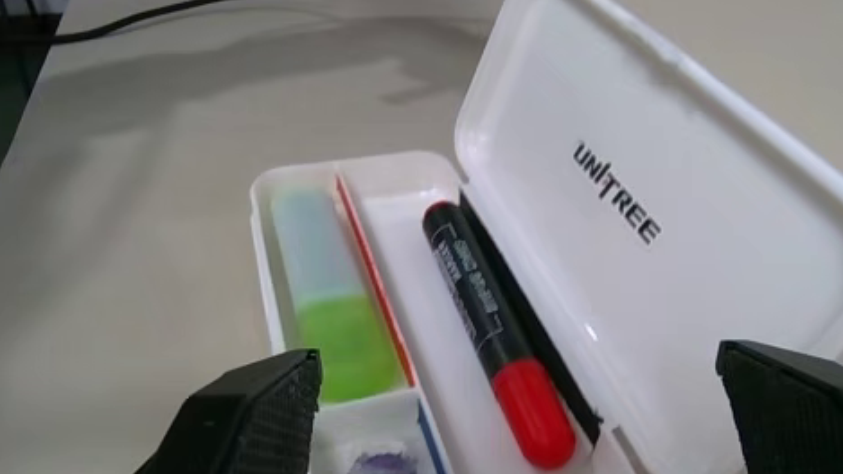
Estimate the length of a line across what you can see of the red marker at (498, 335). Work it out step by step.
True size ≈ 1.4 cm
Endpoints: (475, 346), (518, 326)
Size in the image = √((518 - 475)² + (346 - 326)²) = 47 px
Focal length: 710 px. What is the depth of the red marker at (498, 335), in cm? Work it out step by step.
Distance from the camera = focal length × true size / size in the image = 710 × 1.4 / 47 = 21.1 cm
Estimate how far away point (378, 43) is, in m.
0.423
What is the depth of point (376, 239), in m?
0.270
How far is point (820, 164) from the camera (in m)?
0.144
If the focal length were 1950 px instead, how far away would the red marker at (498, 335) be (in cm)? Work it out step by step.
Distance from the camera = focal length × true size / size in the image = 1950 × 1.4 / 47 = 58.1 cm
